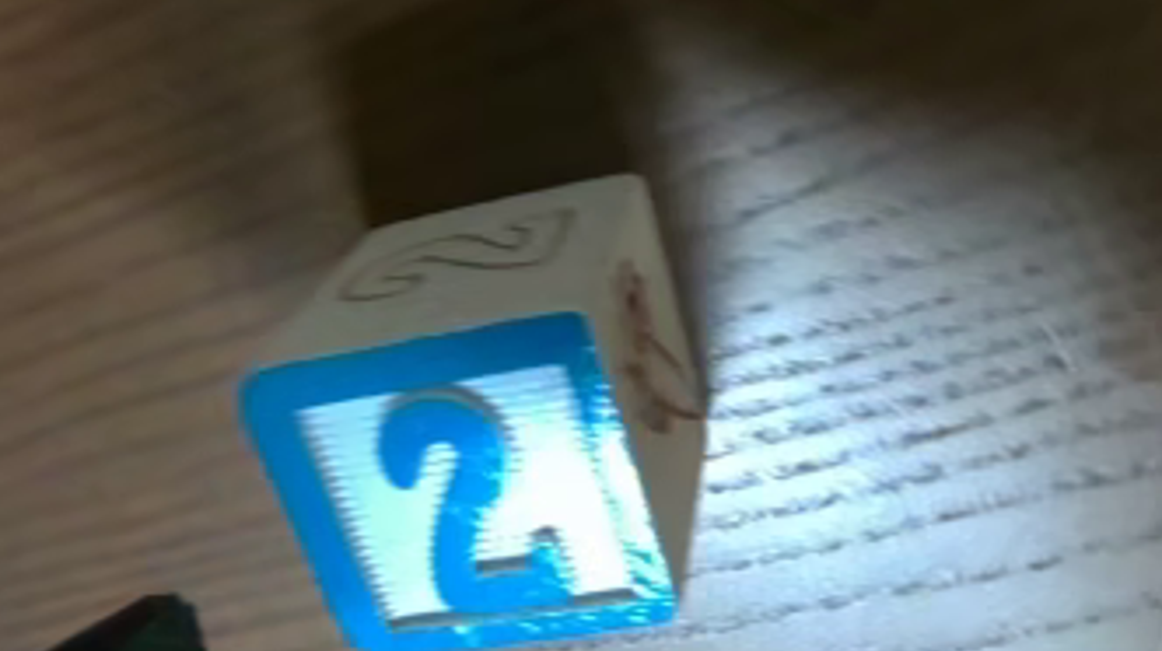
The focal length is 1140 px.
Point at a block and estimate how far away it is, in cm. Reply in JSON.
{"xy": [470, 393], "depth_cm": 8.5}
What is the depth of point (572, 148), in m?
0.109
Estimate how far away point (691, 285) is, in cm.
11.4
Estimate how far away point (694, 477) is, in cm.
10.9
